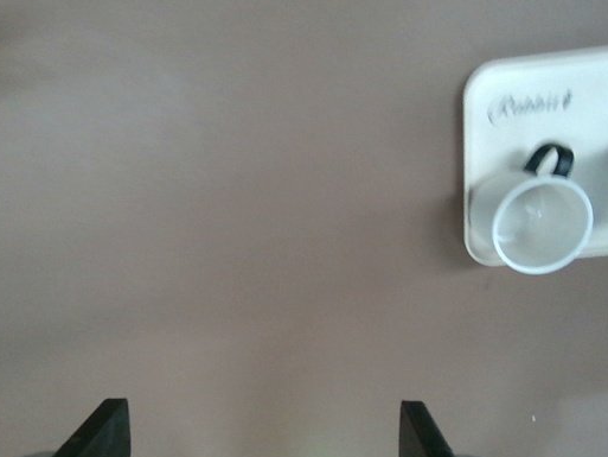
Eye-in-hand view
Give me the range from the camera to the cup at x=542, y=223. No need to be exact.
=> Roughly 53 centimeters
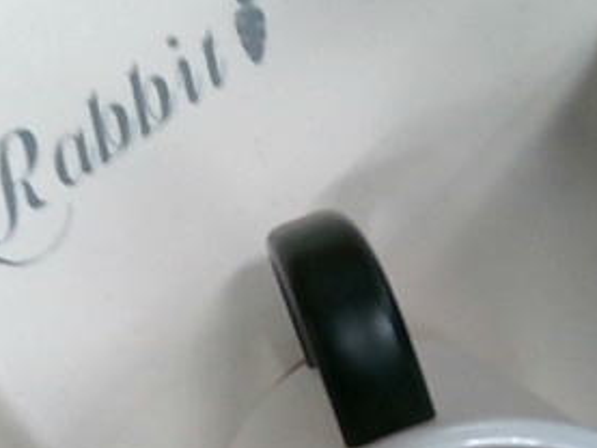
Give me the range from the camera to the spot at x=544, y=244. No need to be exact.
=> Roughly 21 centimeters
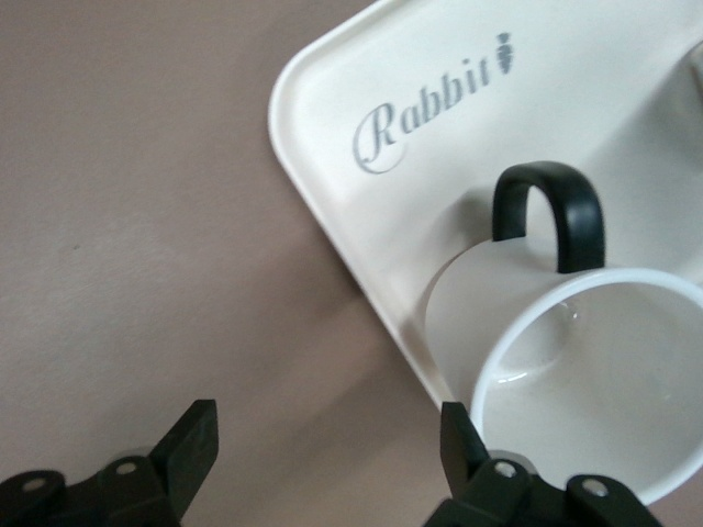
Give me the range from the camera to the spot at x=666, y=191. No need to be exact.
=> Roughly 22 centimeters
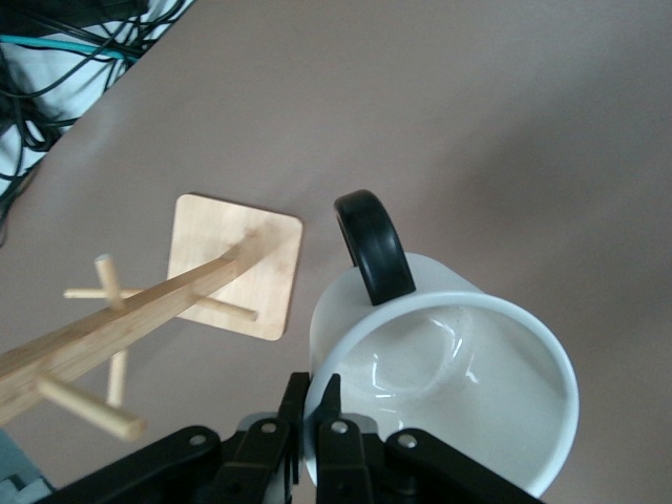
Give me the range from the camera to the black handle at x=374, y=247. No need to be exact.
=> Roughly 13 centimeters
